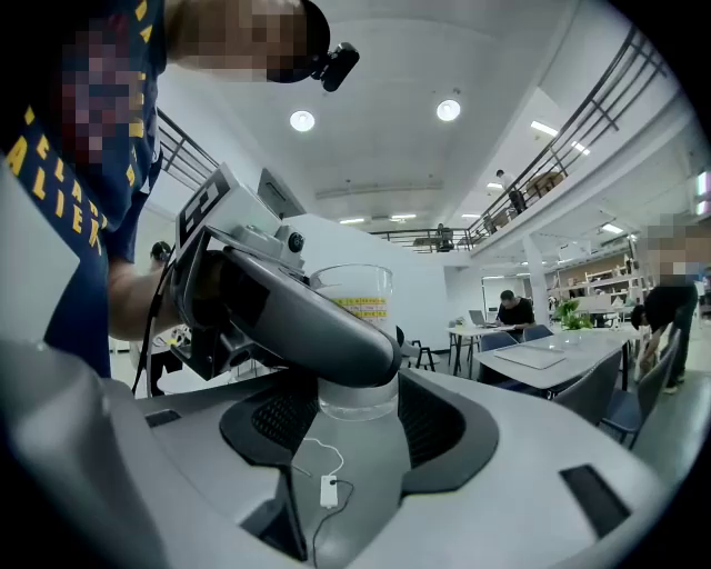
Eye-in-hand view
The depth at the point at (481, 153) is 3.39m.
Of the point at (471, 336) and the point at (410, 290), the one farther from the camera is the point at (410, 290).
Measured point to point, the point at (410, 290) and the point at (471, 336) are 2.10m apart.
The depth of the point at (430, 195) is 6.76m.
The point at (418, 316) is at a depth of 3.57m.
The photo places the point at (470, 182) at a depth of 4.50m.
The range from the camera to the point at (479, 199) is 5.99m.
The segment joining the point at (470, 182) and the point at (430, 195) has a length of 2.40m.
